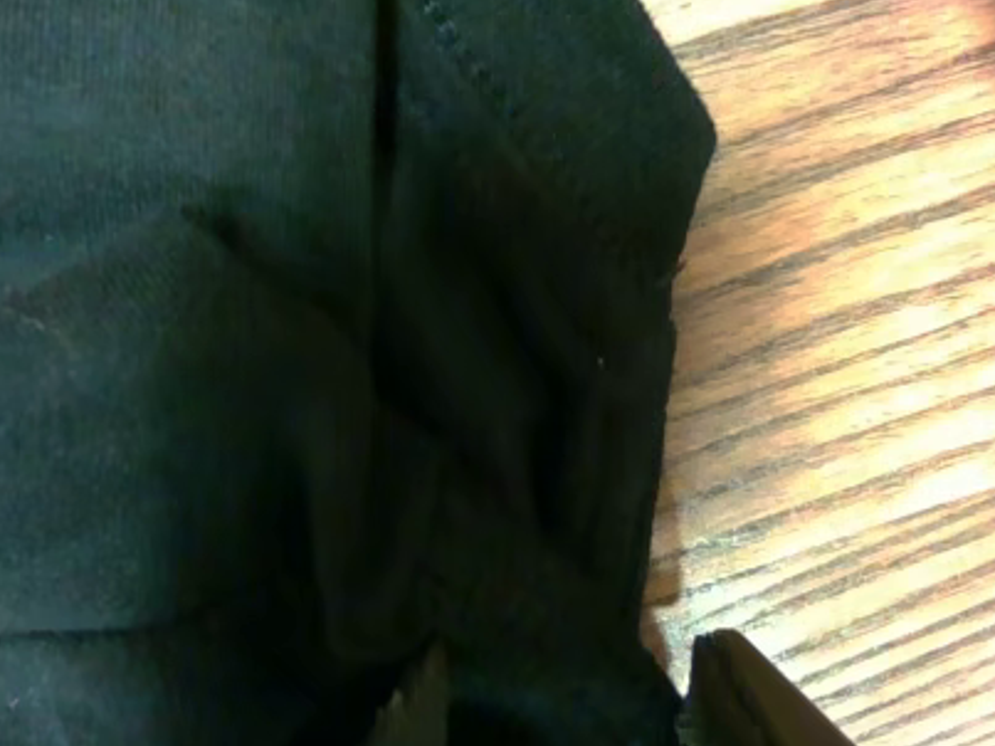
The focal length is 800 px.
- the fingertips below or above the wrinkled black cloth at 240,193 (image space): below
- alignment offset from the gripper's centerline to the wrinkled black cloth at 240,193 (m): 0.034 left and 0.054 up
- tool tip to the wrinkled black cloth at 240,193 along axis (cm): 1.3
